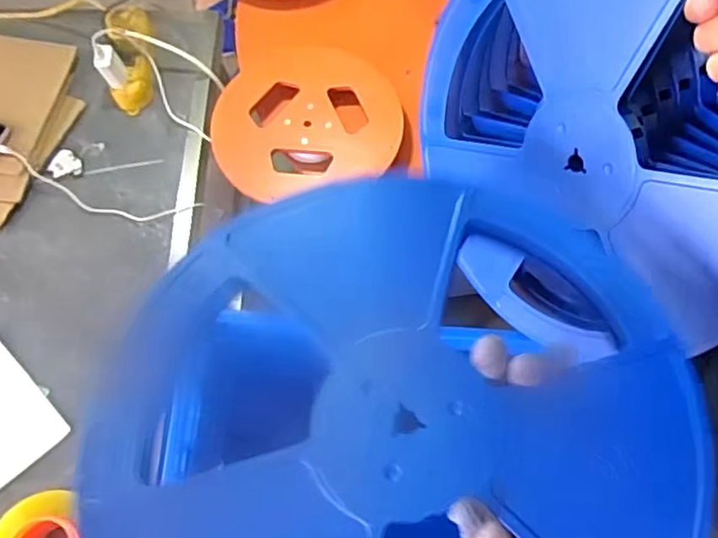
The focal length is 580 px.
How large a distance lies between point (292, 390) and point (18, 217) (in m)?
0.824

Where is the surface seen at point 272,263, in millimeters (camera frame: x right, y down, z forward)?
(-48, -2, 361)

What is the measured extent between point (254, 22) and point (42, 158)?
0.390 m

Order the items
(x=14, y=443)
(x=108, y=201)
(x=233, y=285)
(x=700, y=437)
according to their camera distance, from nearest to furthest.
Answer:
1. (x=700, y=437)
2. (x=233, y=285)
3. (x=14, y=443)
4. (x=108, y=201)

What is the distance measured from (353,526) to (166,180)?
81.4 cm

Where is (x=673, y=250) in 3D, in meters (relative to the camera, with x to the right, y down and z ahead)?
(0.219, -0.013, 0.375)

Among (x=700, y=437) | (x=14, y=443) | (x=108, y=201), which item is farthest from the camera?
(x=108, y=201)

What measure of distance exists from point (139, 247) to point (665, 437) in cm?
82.8

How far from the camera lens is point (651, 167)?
1.240 feet

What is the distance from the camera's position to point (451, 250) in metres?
0.357

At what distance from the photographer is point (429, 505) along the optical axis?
28.3 cm

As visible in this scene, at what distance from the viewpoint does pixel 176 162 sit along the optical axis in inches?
39.69

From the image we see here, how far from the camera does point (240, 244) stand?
14.50 inches

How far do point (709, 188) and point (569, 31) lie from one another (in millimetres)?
146

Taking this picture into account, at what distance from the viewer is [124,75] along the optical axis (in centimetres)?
102.2

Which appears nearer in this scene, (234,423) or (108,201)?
(234,423)

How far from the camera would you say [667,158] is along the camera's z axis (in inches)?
15.18

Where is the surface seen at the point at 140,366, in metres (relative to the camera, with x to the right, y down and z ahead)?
(-0.116, 0.055, 0.344)

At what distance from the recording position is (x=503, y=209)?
14.64 inches

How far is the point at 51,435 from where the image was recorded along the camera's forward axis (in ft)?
2.797

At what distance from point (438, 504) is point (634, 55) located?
0.995 feet

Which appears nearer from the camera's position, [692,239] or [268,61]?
[692,239]

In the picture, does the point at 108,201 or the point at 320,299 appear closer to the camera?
the point at 320,299
